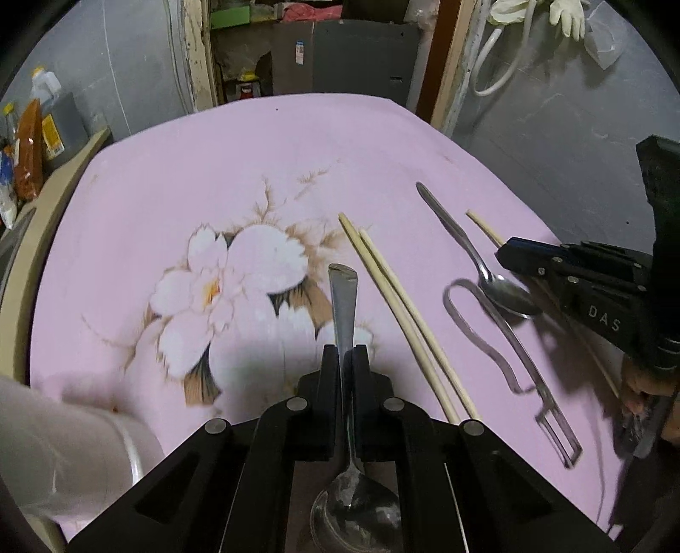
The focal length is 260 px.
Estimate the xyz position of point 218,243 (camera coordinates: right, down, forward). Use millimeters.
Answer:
(-77, -27, 150)

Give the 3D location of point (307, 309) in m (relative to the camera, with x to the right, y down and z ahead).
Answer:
(-0.018, 0.012, 0.134)

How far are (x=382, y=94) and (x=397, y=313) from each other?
44.93 inches

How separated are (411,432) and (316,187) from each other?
0.17m

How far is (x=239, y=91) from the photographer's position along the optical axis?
3.637 ft

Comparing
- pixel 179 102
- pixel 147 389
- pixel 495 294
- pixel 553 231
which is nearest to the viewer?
pixel 147 389

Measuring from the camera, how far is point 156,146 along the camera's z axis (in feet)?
0.69

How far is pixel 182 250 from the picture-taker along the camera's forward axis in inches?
5.74

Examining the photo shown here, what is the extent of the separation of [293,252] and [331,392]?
9.2 cm

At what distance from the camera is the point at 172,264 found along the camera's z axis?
0.14 m

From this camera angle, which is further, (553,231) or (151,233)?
(553,231)

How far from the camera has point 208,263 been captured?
14.2 cm

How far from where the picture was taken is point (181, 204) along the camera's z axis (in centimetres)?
16.7

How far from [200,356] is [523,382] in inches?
7.04

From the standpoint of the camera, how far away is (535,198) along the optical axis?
23.77 inches

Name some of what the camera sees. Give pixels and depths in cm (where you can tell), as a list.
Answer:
- bent steel peeler (510, 352): 12.7 cm
- table (255, 170): 19.0 cm
- large steel spoon (344, 306)
- smaller steel teaspoon (480, 259): 16.0 cm

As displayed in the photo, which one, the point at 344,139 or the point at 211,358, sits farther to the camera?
the point at 344,139

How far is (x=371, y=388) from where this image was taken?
8.9cm
